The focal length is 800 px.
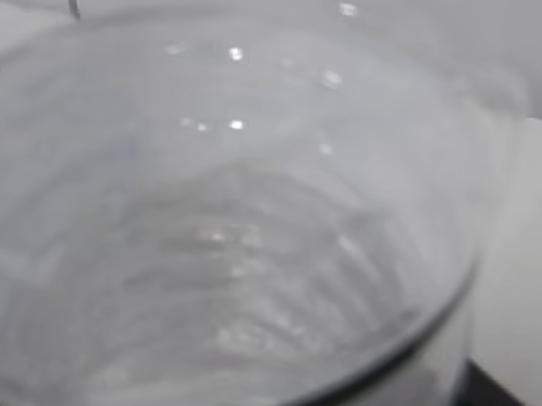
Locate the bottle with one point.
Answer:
(197,320)

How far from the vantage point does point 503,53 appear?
33.3cm

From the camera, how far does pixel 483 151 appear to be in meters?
0.31

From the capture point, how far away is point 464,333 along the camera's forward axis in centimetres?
23.3

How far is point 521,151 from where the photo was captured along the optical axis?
0.31 m

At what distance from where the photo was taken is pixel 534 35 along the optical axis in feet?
1.06

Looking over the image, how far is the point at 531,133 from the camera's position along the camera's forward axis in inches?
12.39

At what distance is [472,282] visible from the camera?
0.25 meters
